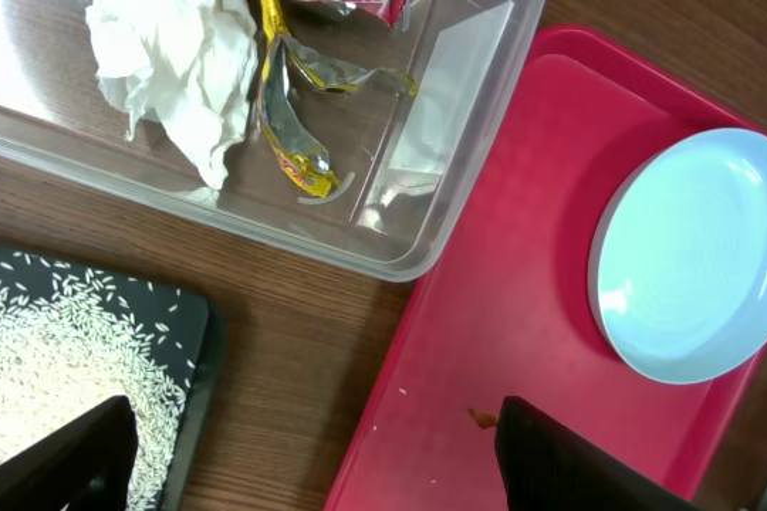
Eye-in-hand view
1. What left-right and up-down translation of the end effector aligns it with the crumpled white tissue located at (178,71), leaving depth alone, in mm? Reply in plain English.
To face the crumpled white tissue located at (178,71) head-on, the hand should translate 70 millimeters left and 55 millimeters up.
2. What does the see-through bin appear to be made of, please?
Clear plastic
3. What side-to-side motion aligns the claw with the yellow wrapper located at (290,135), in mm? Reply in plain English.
Taken left-right from the claw, the yellow wrapper located at (290,135) is located 16 millimeters left.
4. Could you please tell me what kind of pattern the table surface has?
Brown wood grain
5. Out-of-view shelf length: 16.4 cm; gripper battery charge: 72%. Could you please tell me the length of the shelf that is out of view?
16.4 cm
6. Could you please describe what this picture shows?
Two dark gripper fingers are above a table holding a clear bin of crumpled tissue and wrappers, a black tray of rice-like grains, and a red tray with a pale blue dish on it.
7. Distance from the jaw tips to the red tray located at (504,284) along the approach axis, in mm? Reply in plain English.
The along-axis distance from the fingertips to the red tray located at (504,284) works out to 206 millimeters.
